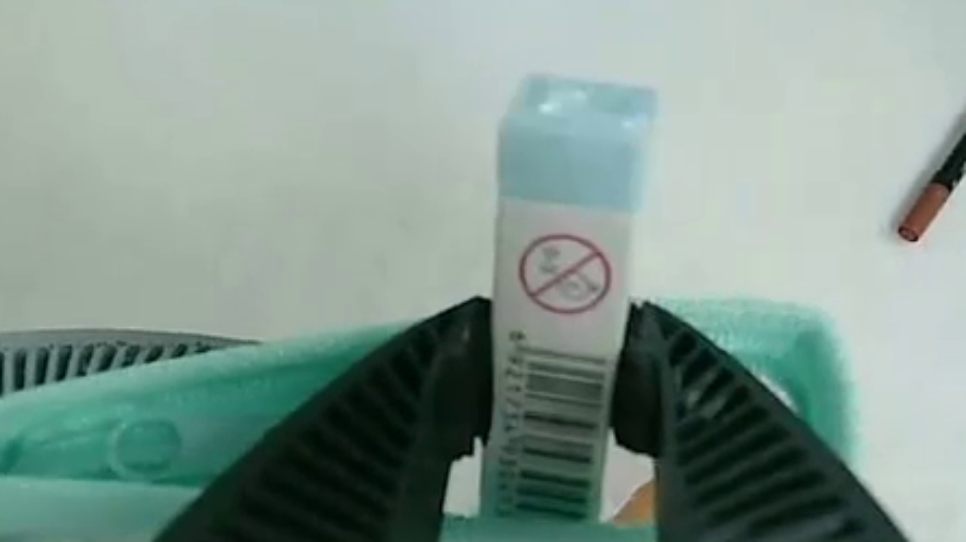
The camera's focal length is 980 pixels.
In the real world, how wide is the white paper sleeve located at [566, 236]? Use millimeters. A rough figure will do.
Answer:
16
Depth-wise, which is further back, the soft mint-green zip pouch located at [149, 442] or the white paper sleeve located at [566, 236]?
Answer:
soft mint-green zip pouch
